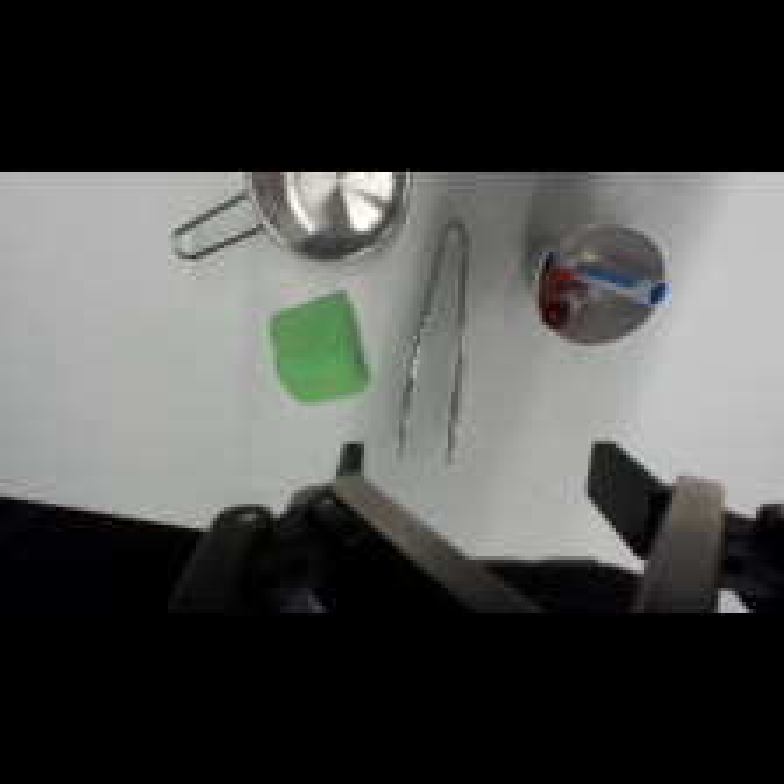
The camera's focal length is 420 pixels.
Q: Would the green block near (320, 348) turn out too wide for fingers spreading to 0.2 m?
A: No.
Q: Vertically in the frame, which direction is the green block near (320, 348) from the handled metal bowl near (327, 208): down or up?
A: Down.
